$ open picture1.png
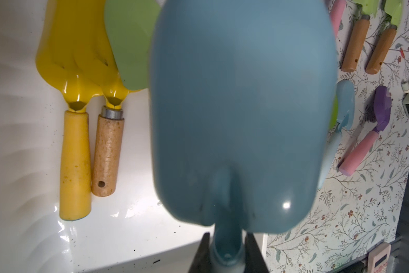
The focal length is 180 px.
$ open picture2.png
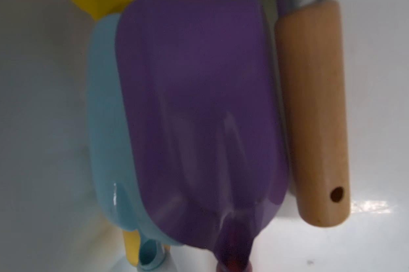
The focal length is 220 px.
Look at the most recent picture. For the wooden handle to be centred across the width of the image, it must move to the left.
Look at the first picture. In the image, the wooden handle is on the left.
